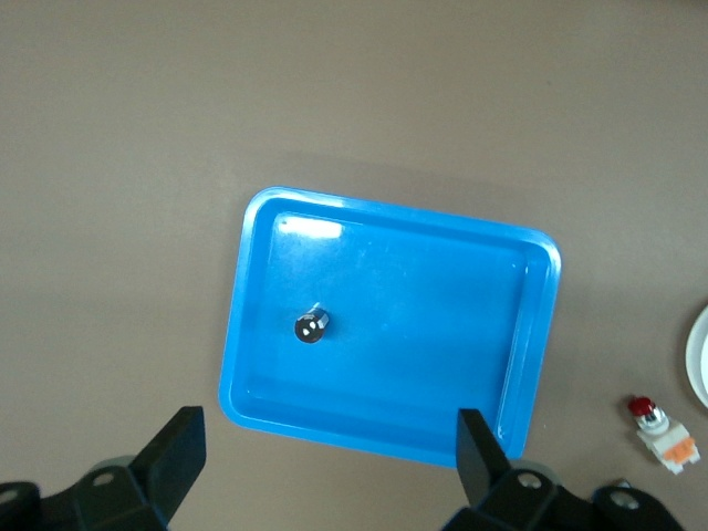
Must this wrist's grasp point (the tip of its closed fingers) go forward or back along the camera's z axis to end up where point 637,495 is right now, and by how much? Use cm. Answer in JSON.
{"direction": "back", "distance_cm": 6.9}

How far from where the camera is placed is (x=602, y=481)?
481 mm

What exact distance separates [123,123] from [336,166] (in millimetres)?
246

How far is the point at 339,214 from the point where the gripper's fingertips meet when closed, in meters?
0.319

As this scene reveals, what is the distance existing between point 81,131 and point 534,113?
50.5 cm

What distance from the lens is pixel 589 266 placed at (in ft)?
1.533

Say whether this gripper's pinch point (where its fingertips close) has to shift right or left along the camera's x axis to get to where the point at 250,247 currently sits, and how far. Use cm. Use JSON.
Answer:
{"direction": "left", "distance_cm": 10.2}

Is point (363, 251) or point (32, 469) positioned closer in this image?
point (363, 251)

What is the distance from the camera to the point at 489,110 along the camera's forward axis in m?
0.462

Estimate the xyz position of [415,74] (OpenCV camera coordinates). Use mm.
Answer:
(63, -212, 463)

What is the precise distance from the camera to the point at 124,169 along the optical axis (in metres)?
0.482

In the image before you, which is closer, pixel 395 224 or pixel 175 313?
pixel 395 224

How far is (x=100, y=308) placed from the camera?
0.493 meters

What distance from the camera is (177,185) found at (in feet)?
1.577

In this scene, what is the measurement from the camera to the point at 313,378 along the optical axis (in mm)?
487

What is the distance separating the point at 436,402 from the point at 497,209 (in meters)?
0.225

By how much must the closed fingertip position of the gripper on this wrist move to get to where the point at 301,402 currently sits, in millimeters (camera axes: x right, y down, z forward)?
(-54, 88, 325)

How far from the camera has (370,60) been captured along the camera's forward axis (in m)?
0.464

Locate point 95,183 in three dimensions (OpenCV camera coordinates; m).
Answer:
(-0.298, -0.099, 0.484)

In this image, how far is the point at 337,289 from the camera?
480 mm

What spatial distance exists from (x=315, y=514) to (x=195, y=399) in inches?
7.65

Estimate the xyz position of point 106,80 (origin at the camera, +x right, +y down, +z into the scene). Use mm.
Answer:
(-281, -213, 477)

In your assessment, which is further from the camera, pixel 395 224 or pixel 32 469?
pixel 32 469

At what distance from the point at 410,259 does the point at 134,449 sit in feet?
1.290

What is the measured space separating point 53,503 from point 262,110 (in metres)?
0.438
